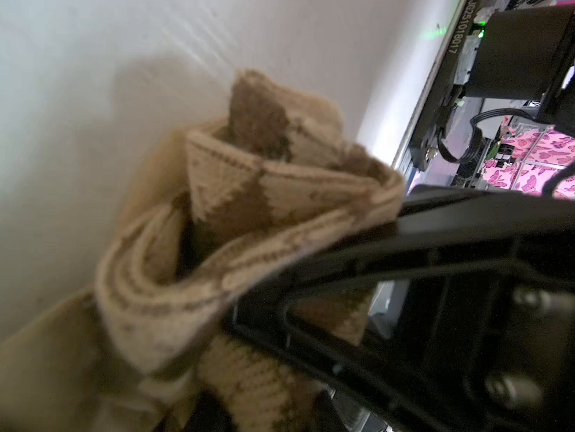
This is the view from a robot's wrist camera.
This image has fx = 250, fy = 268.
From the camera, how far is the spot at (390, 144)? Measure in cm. approximately 19.1 cm
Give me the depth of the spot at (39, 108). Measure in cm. approximately 3.7 cm
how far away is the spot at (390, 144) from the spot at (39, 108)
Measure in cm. approximately 19.6 cm
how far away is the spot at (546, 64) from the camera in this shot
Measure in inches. approximately 7.8 in
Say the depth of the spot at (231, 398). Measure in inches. approximately 2.2 in
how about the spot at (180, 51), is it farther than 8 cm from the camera no
